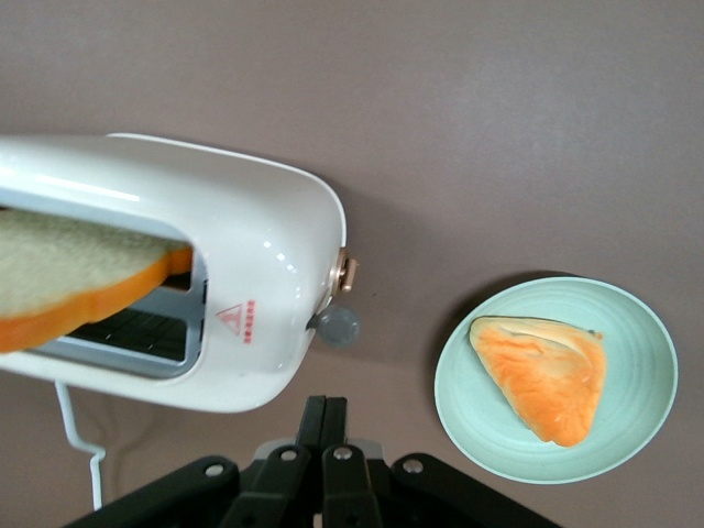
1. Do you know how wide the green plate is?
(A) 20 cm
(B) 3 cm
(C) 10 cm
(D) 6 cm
A
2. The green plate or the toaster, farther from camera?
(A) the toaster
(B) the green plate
B
